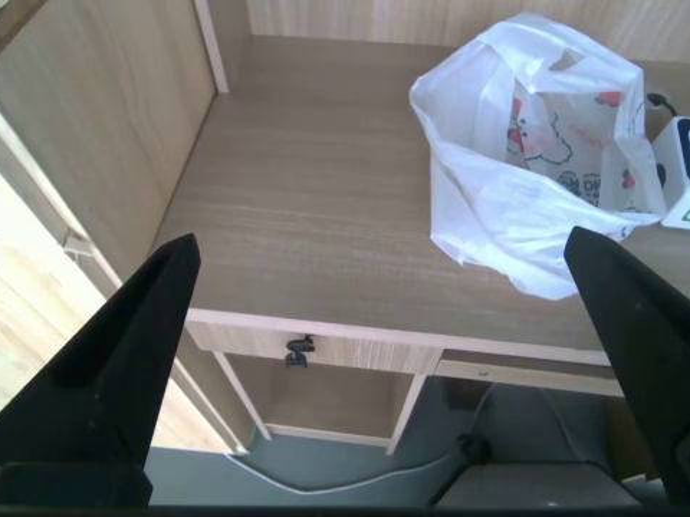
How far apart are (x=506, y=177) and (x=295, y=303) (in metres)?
0.22

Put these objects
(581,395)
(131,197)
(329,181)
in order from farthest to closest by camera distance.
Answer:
(581,395) > (329,181) > (131,197)

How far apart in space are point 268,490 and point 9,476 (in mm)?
1031

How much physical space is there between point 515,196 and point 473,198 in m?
0.04

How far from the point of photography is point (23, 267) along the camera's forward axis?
0.39 meters

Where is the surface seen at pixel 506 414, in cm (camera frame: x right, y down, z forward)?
(35.7, 34.7, 107.2)

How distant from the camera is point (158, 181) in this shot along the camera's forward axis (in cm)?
49.5

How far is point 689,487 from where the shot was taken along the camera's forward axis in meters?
0.08

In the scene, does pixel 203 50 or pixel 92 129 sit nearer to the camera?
pixel 92 129

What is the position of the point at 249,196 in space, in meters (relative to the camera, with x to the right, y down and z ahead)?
(-0.106, -0.068, 0.532)

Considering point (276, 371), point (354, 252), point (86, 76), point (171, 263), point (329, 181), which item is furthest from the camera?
point (276, 371)

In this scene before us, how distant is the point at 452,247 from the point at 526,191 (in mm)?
82

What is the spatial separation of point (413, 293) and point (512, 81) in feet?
0.98

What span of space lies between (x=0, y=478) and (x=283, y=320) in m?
0.39

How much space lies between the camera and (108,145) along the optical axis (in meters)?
0.40

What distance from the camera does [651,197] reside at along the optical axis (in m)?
0.45

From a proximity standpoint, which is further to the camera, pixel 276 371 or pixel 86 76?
pixel 276 371

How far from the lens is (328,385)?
3.253 ft

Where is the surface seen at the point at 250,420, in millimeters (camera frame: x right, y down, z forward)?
(-189, 323, 954)

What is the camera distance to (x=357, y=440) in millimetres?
996

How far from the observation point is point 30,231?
1.136 ft

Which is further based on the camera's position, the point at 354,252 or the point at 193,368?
the point at 193,368

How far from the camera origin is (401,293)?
0.46m
